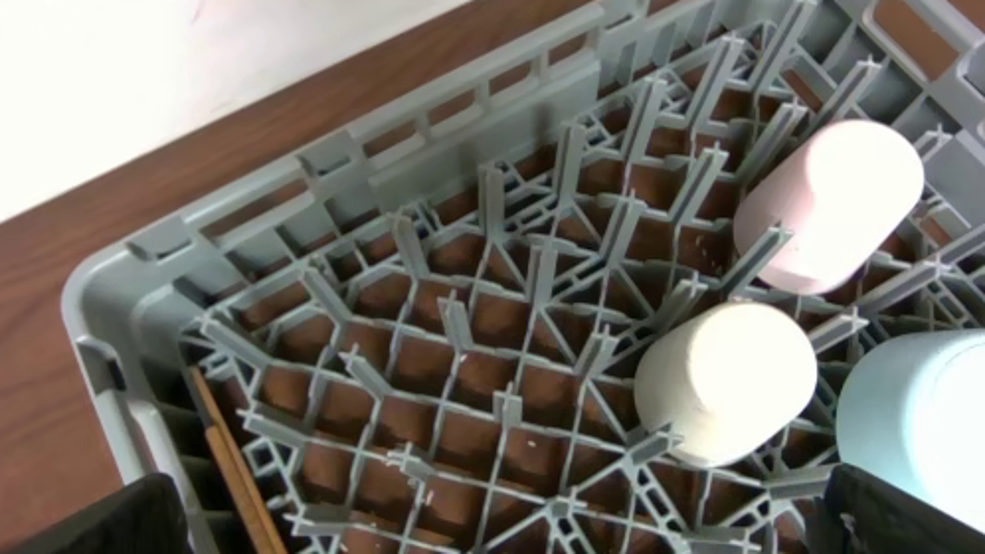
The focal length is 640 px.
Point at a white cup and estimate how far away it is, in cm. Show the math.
Pixel: (724, 374)
Edge pixels: (663, 425), (799, 328)
Span in the image = √((799 - 663)² + (425 - 328)²) = 167 px
Physical span ≈ 7.6 cm
Distance = focal length × physical span / span in the image = 640 × 7.6 / 167 = 29.1 cm
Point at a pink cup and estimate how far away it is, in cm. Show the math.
Pixel: (839, 192)
Edge pixels: (758, 276), (899, 134)
Span in the image = √((899 - 758)² + (276 - 134)²) = 200 px
Physical span ≈ 10.0 cm
Distance = focal length × physical span / span in the image = 640 × 10.0 / 200 = 32.0 cm
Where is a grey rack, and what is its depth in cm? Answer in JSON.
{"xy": [418, 291], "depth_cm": 39.9}
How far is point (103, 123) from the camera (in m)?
0.413
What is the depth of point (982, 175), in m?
0.371
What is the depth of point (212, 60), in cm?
41.6
